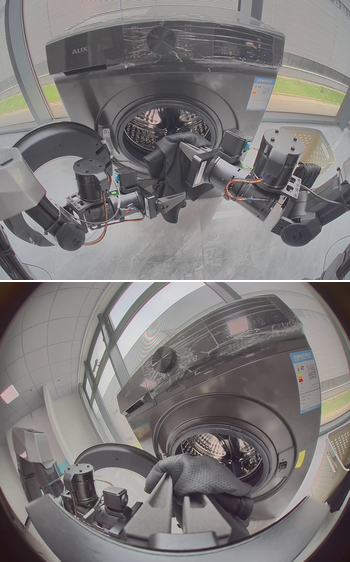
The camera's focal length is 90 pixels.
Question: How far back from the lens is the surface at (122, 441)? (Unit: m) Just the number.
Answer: 2.236

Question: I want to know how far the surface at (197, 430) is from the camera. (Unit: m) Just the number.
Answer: 0.226

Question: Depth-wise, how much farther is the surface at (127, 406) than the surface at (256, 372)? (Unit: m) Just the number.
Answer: 0.202

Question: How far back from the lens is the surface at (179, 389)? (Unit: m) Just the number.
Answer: 0.199

